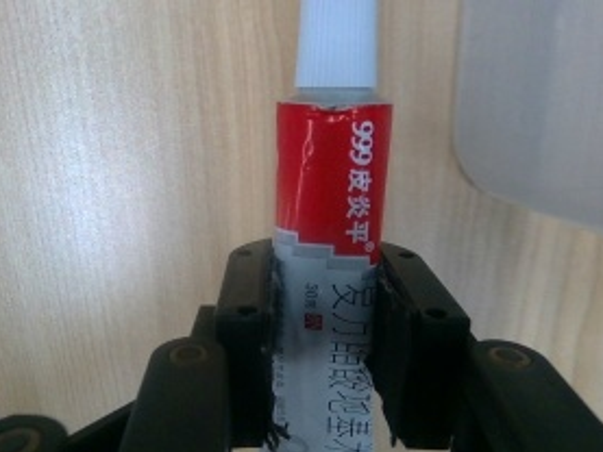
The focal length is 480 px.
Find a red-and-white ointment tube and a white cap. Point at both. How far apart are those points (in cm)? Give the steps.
Red-and-white ointment tube: pixel (334, 118), depth ≈ 8.2 cm
White cap: pixel (336, 55), depth ≈ 8.5 cm
Gap in the image plane ≈ 1.3 cm
Depth gap = 8.5 - 8.2 = 0.3 cm
Total distance = √(gap in the image plane² + depth gap²) = √(1.3² + 0.3²) = 1.3 cm
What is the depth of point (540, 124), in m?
0.169
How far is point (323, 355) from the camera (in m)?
0.092
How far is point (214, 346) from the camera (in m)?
0.075
